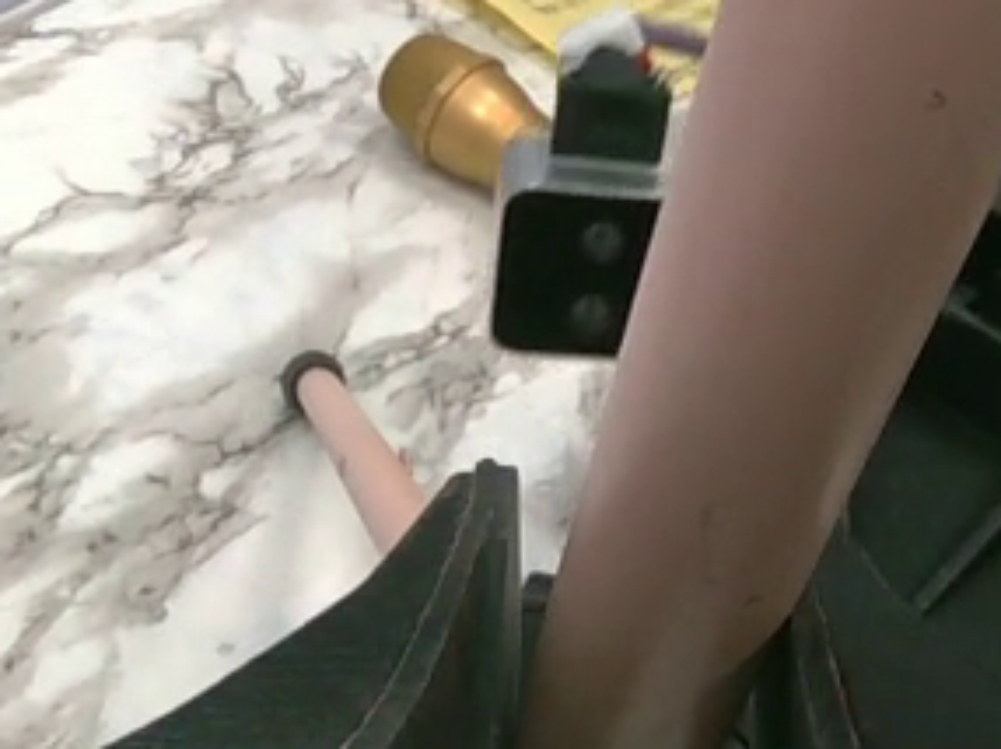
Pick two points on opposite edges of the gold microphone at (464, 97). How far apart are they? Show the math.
Actual span ≈ 4.6 cm
Edge pixels: (414, 148), (498, 64)
Span in the image = √((498 − 414)² + (148 − 64)²) = 119 px
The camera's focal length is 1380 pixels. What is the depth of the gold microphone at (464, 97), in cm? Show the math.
Distance from the camera = focal length × actual span / span in the image = 1380 × 4.6 / 119 = 53.3 cm
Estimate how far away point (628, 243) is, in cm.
26.7
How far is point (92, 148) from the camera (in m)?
0.508
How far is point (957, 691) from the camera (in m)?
0.087
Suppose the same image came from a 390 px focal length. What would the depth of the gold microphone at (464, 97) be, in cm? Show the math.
Distance from the camera = focal length × actual span / span in the image = 390 × 4.6 / 119 = 15.1 cm
